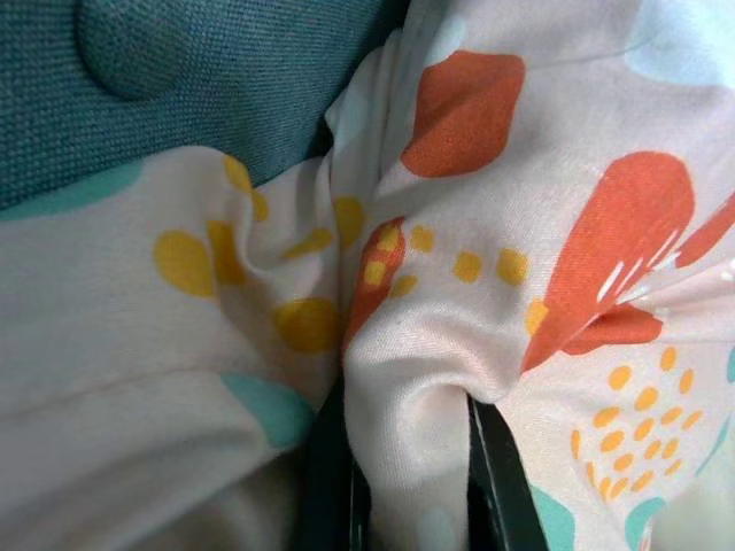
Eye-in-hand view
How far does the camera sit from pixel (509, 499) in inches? About 2.5 in.
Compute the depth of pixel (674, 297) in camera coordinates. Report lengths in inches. About 4.8 in.
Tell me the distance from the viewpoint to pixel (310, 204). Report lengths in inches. About 4.9 in.
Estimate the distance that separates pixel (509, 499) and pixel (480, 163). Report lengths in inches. About 2.1 in.
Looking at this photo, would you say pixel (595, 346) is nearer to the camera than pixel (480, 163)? Nope.
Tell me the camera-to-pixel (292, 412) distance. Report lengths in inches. About 3.0 in.
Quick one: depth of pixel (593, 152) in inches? About 3.1 in.
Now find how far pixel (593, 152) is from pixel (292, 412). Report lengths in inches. About 2.6 in.
